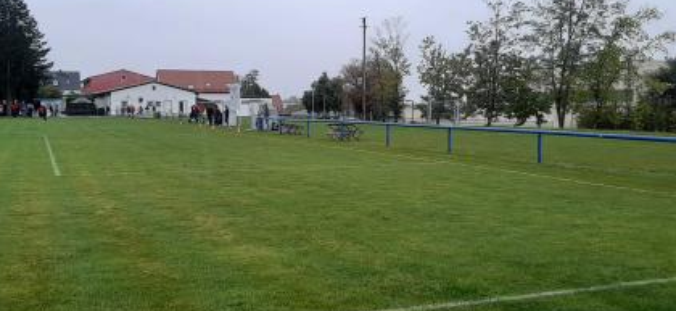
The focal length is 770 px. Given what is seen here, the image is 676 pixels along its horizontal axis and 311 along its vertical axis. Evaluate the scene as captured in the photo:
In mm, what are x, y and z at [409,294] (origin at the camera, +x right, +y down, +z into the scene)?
(508, 982, 5479)

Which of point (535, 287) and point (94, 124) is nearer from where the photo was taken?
point (535, 287)

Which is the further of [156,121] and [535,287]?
[156,121]

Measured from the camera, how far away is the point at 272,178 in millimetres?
14012

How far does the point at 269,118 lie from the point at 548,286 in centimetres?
3284

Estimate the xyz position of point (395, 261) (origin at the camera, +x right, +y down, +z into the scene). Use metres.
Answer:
(0.49, 0.90, 6.56)

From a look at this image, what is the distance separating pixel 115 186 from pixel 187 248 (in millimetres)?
5913

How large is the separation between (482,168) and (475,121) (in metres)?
51.1

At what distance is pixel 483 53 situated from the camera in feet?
206

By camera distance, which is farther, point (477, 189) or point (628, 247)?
point (477, 189)

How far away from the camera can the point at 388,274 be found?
6080 mm

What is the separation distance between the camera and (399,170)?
1597cm

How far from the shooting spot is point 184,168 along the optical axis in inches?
631

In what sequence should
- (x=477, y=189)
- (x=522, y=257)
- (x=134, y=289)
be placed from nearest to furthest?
(x=134, y=289) < (x=522, y=257) < (x=477, y=189)

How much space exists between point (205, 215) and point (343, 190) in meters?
3.17

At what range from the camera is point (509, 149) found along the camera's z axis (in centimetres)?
2433

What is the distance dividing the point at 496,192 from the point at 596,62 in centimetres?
4498

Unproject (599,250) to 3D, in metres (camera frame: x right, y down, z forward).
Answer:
(2.39, 0.87, 7.07)

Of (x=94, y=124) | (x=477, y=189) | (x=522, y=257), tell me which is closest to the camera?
(x=522, y=257)

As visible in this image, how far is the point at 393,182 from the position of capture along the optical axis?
520 inches

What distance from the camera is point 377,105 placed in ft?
227

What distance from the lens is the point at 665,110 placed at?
55.2m

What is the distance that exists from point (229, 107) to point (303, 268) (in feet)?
128
